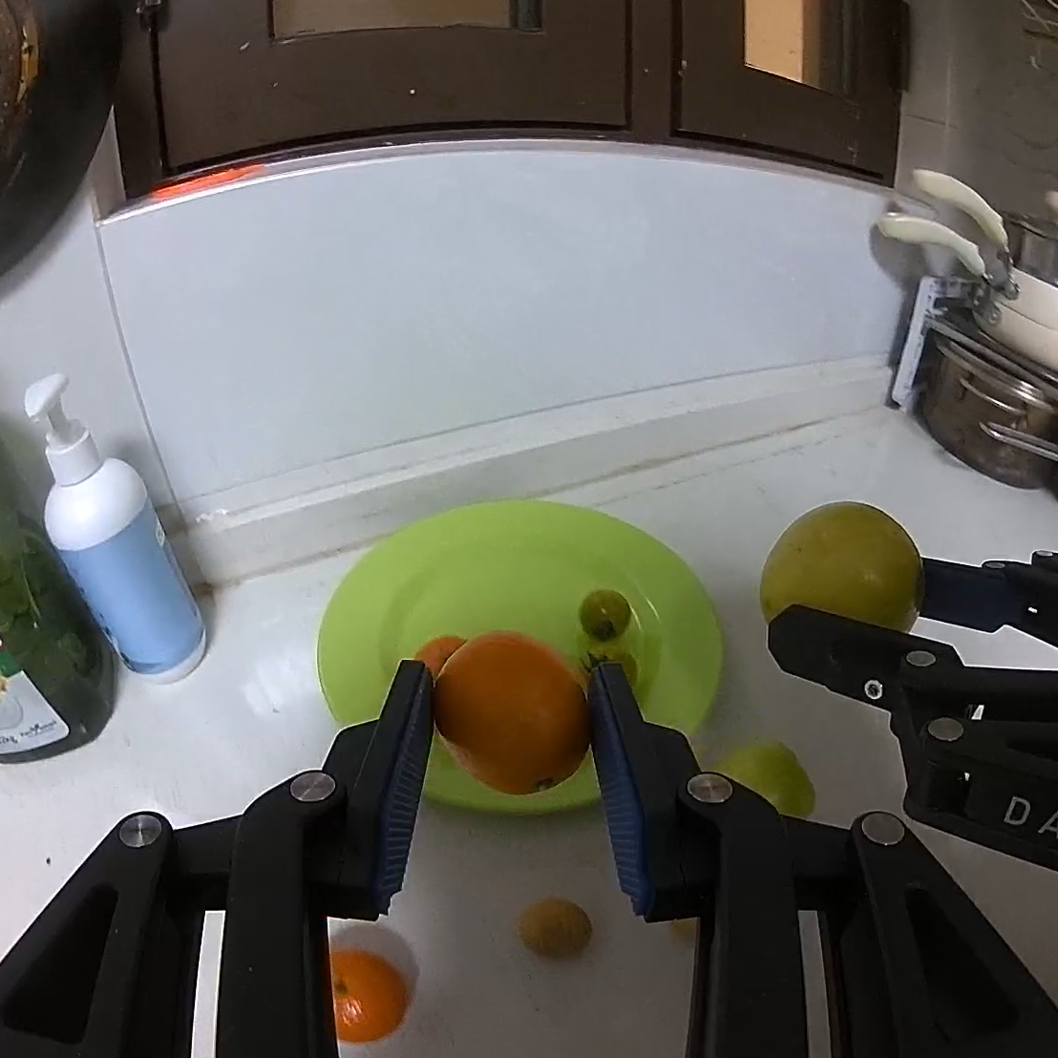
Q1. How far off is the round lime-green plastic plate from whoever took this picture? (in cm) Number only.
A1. 37.8

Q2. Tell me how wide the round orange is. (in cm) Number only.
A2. 2.9

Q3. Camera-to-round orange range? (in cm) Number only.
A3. 10.7

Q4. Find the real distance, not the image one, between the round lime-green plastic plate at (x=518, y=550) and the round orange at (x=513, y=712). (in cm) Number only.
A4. 27.1

